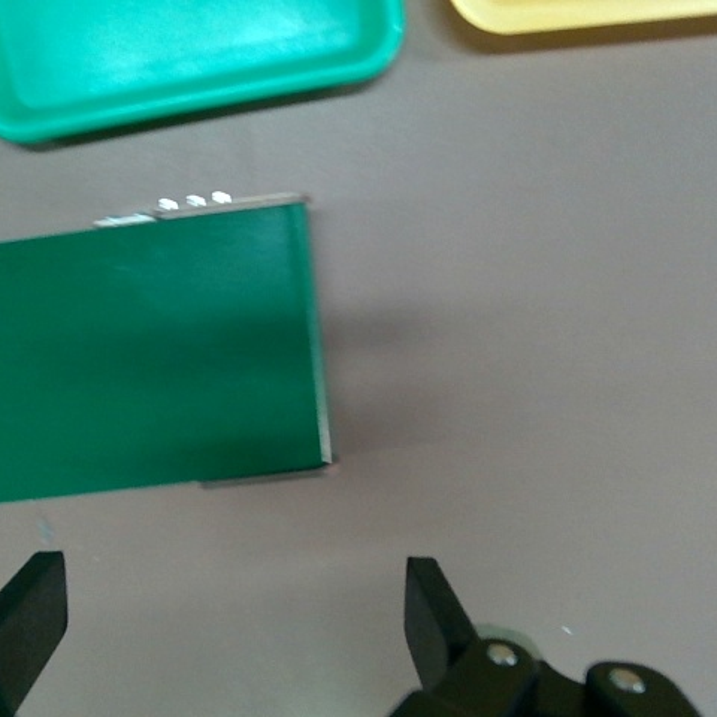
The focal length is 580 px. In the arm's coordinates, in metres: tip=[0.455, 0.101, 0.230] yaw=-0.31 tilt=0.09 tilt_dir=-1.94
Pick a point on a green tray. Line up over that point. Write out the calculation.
Green tray: at (51, 67)
Going straight down, the gripper lands at: (258, 404)
Gap right in the picture ≈ -0.123 m
Gap up in the picture ≈ 0.196 m
Picture right, in the arm's axes = (cos(yaw), sin(yaw)) = (cos(-0.31), sin(-0.31)) = (0.952, -0.305)
Picture up, in the arm's axes = (-sin(yaw), cos(yaw)) = (0.305, 0.952)
Move = gap right × picture right + gap up × picture up = -0.123 × (0.952, -0.305) + 0.196 × (0.305, 0.952) = (-0.057, 0.224) m
Target = tip + move = (0.455, 0.101) + (-0.057, 0.224) = (0.398, 0.325) m
Distance to move = √((-0.057)² + 0.224²) = 0.231 m
Lined up already (within 0.02 m)? 0.231 ≥ 0.02, so no
